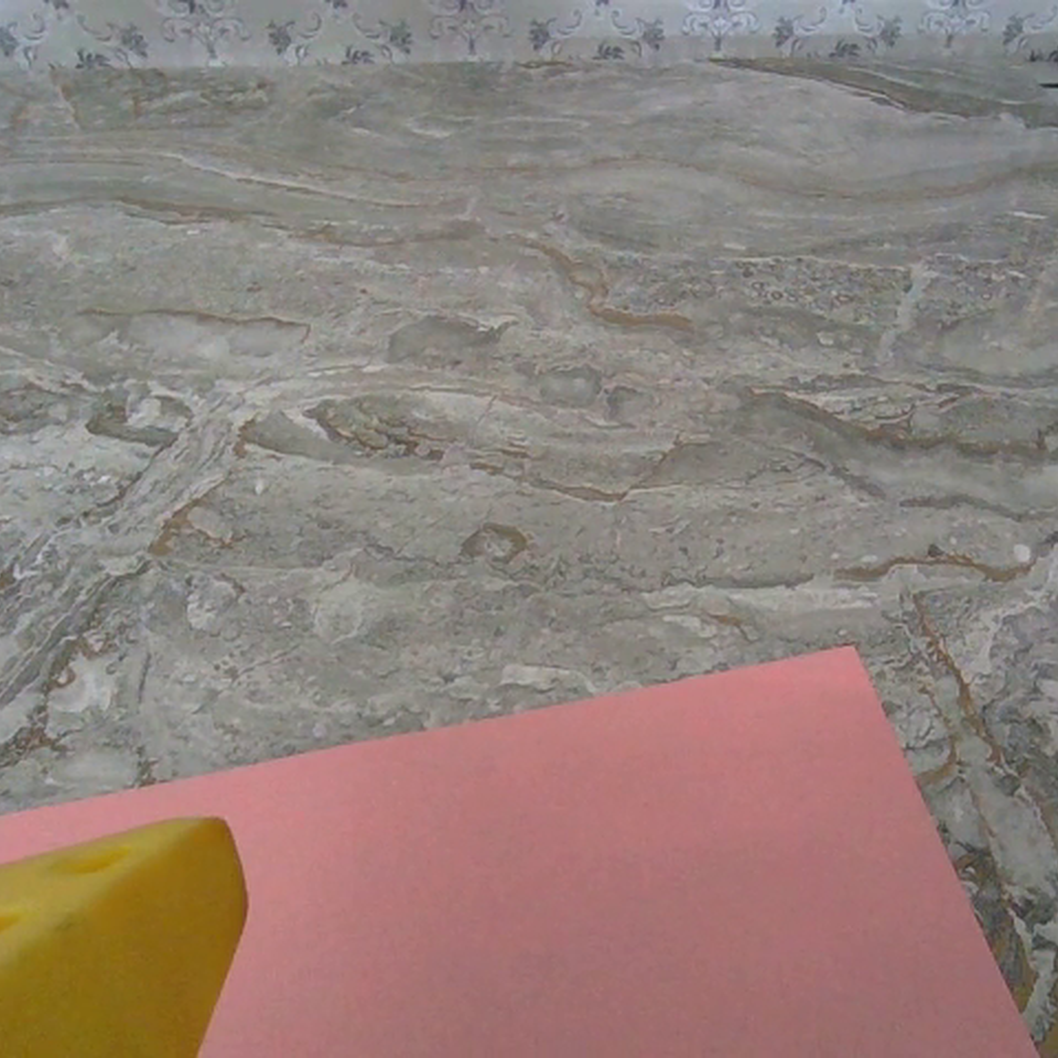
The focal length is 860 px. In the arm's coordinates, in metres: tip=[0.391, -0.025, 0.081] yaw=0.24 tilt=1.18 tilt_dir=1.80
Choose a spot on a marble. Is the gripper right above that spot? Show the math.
Marble: pixel (404, 397)
Spot straight below the gripper: (658, 1005)
Offset right in the image ≈ -0.068 m
Offset up in the image ≈ 0.144 m
Image right, in the arm's axes = (cos(yaw), sin(yaw)) = (cos(0.24), sin(0.24)) = (0.971, 0.238)
Image up, in the arm's axes = (-sin(yaw), cos(yaw)) = (-0.238, 0.971)
Move = offset right × image right + offset up × image up = -0.068 × (0.971, 0.238) + 0.144 × (-0.238, 0.971) = (-0.100, 0.124) m
Goal = tip + move = (0.391, -0.025) + (-0.100, 0.124) = (0.291, 0.099) m
Distance to move = √((-0.100)² + 0.124²) = 0.159 m
Lined up (within 0.02 m)? 0.159 ≥ 0.02, so no
